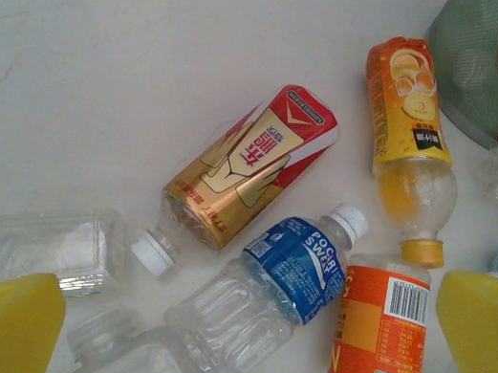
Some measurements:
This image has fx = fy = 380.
Suppose wrapping paper unrolled sideways across the frame reached the amber-orange bottle at pixel (410, 137) first and the red-and-gold bottle at pixel (249, 166) second. Which edge, right or left, did it start at? Answer: right
Were the amber-orange bottle at pixel (410, 137) exchanged with an item placed at the very middle of the picture, in which direction, left or right, would the amber-orange bottle at pixel (410, 137) be carried? Answer: left
